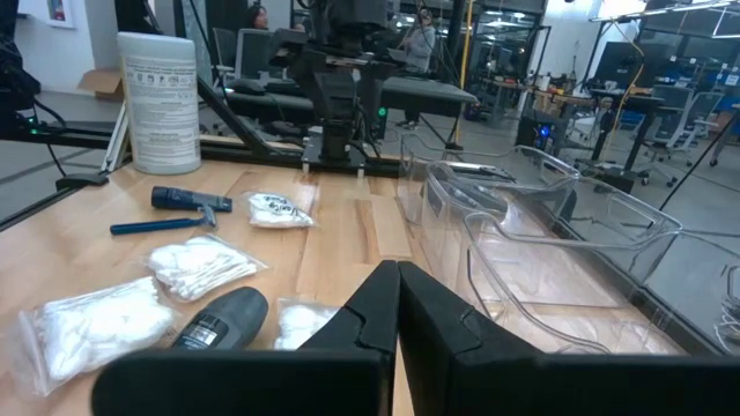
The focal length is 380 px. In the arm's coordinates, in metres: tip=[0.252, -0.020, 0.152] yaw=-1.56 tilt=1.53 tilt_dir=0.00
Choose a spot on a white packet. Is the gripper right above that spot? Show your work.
White packet: at (193, 266)
Going straight down, the gripper lands: below the picture
Error right in the picture ≈ -0.162 m
Error up in the picture ≈ 0.219 m
Picture right, in the arm's axes = (cos(yaw), sin(yaw)) = (cos(-1.56), sin(-1.56)) = (0.011, -1.000)
Picture up, in the arm's axes = (-sin(yaw), cos(yaw)) = (1.000, 0.011)
Move = error right × picture right + error up × picture up = -0.162 × (0.011, -1.000) + 0.219 × (1.000, 0.011) = (0.217, 0.164) m
New position = tip + move = (0.252, -0.020) + (0.217, 0.164) = (0.469, 0.144) m
Distance to move = √(0.217² + 0.164²) = 0.272 m
Lined up (within 0.02 m)? 0.272 ≥ 0.02, so no
